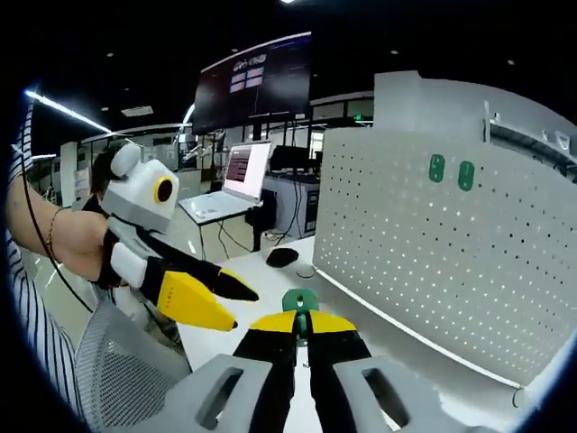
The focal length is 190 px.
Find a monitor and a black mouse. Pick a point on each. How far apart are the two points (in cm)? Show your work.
Monitor: pixel (259, 85), depth ≈ 53.5 cm
Black mouse: pixel (281, 257), depth ≈ 55.9 cm
Difference in the image plane ≈ 59.4 cm
Depth difference = 55.9 - 53.5 = 2.4 cm
Total distance = √(difference in the image plane² + depth difference²) = √(59.4² + 2.4²) = 59.4 cm
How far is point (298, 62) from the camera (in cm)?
45.7
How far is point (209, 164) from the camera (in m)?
4.169
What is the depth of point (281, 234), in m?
2.584
